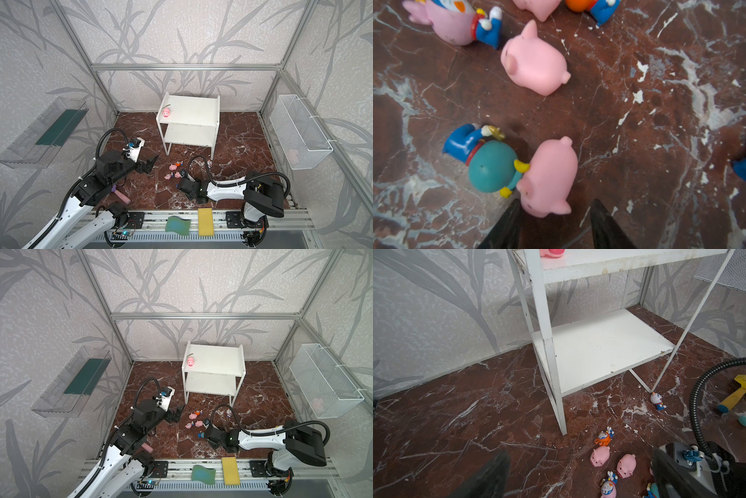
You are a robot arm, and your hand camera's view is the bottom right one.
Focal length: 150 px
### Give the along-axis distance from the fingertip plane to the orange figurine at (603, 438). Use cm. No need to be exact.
18

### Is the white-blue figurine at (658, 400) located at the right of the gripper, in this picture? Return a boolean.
true

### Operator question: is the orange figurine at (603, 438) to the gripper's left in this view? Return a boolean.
false

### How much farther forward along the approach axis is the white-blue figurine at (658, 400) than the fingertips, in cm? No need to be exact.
27

